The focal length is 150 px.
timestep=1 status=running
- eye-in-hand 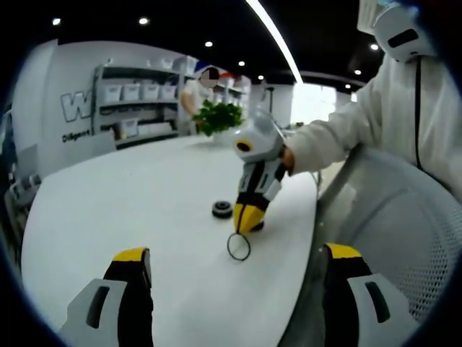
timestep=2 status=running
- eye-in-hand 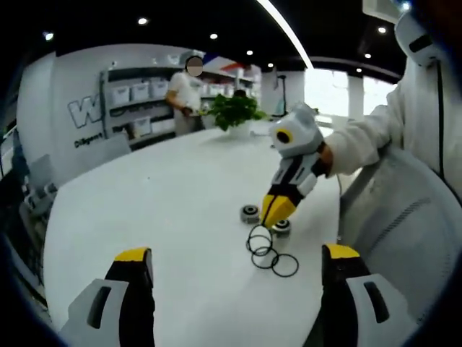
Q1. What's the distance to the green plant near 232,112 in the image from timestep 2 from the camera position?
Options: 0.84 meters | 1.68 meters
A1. 0.84 meters

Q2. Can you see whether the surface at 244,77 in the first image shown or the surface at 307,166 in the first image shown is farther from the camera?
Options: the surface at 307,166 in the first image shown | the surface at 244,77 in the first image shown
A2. the surface at 244,77 in the first image shown

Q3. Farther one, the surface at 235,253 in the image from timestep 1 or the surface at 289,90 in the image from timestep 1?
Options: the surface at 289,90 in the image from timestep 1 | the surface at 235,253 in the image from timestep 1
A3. the surface at 289,90 in the image from timestep 1

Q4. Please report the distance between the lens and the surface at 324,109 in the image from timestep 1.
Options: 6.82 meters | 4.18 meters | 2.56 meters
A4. 4.18 meters

